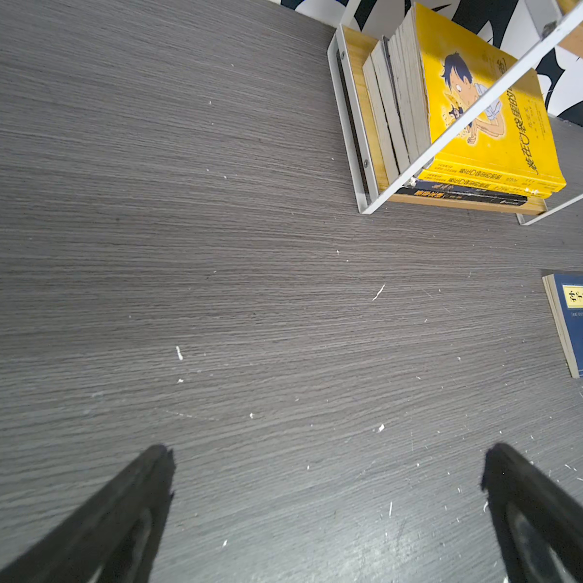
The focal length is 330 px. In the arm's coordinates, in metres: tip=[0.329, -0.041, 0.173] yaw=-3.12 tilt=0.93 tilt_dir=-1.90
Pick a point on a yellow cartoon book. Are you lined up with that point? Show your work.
Yellow cartoon book: at (445, 63)
Going straight down, the gripper lands at: (227, 442)
Error right in the image ≈ 0.154 m
Error up in the image ≈ 0.308 m
Image right, in the arm's axes = (cos(yaw), sin(yaw)) = (cos(-3.12), sin(-3.12)) = (-1.000, -0.022)
Image up, in the arm's axes = (-sin(yaw), cos(yaw)) = (0.022, -1.000)
Move = error right · image right + error up · image up = 0.154 · (-1.000, -0.022) + 0.308 · (0.022, -1.000) = (-0.147, -0.311) m
Goal = tip + move = (0.329, -0.041) + (-0.147, -0.311) = (0.182, -0.352) m
Length of the move = √((-0.147)² + (-0.311)²) = 0.344 m
Lined up (within 0.02 m)? 0.344 ≥ 0.02, so no
